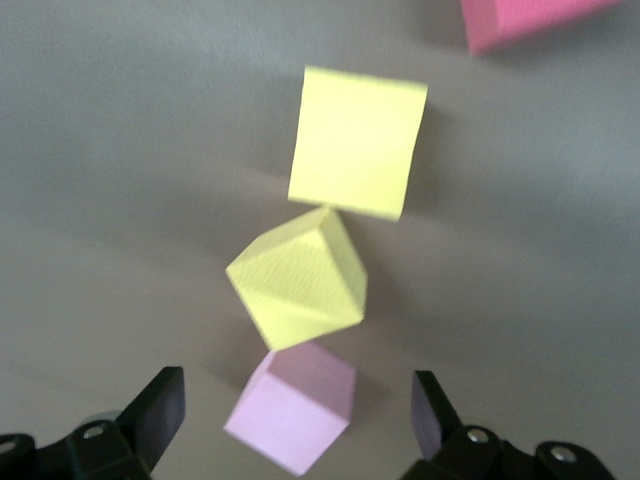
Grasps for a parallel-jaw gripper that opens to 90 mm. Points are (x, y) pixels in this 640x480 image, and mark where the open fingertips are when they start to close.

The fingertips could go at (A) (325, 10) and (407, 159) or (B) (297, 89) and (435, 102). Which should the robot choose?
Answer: B

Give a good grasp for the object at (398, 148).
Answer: [[289, 132], [429, 155]]

